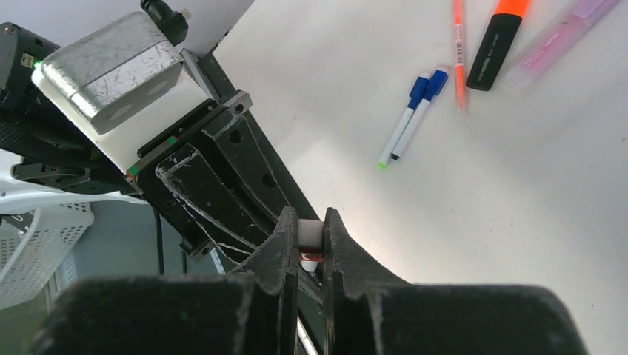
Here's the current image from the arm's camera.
How far is the spot at pixel (580, 17) from where the picture was taken? Round it. Don't use digits. twenty-eight centimetres
Estimate the distance from the camera to the spot at pixel (525, 160). Round it. Don't use digits. twenty-eight centimetres
By how much does the camera's distance to the spot at pixel (246, 65) exceed its distance to the spot at pixel (484, 63)? Round it. Don't use digits. eighteen centimetres
Check whether the distance from the camera to the spot at pixel (205, 213) exceeds 40 centimetres. Reply YES or NO. NO
